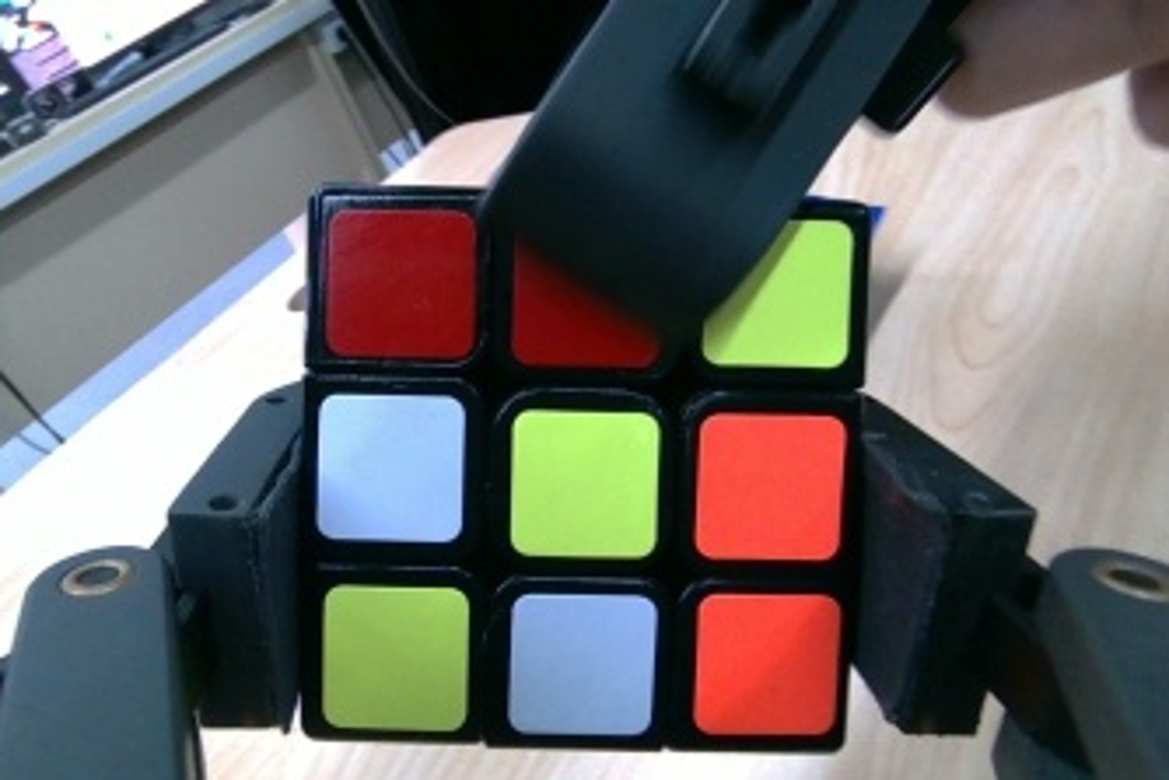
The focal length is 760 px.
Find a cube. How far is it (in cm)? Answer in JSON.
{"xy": [586, 480], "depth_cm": 8.3}
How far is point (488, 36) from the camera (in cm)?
140.7
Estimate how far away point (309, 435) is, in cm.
8.4
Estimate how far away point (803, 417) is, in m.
0.082
